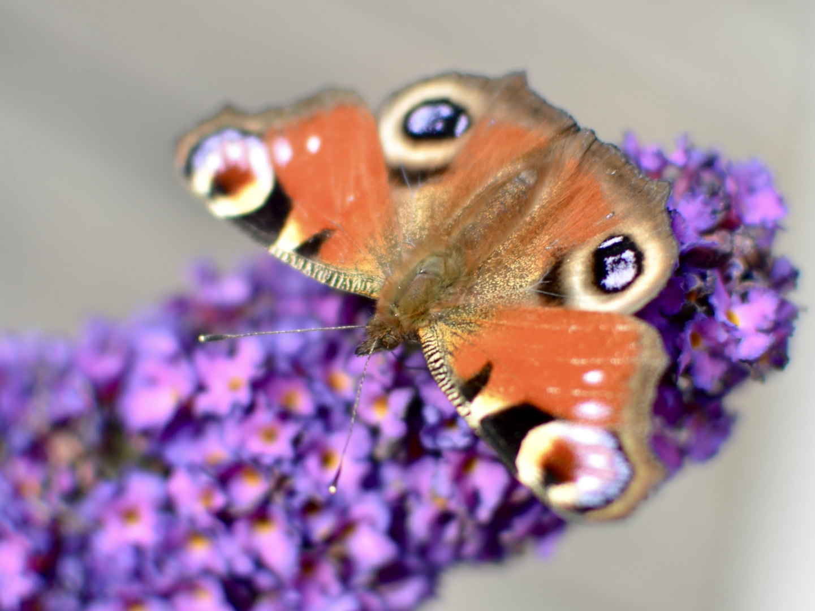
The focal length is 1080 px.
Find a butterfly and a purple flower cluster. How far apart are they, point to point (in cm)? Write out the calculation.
Butterfly: at (474, 261), depth: about 10.6 cm
Purple flower cluster: at (715, 293), depth: about 9.7 cm
Difference in the image plane: about 2.1 cm
Depth difference = 10.6 - 9.7 = 0.9 cm
Total distance = sqrt(difference in the image plane^2 + depth difference^2) = sqrt(2.1^2 + 0.9^2) = 2.3 cm
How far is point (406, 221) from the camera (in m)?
0.111
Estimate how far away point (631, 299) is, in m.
0.092
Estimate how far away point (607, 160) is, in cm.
9.6
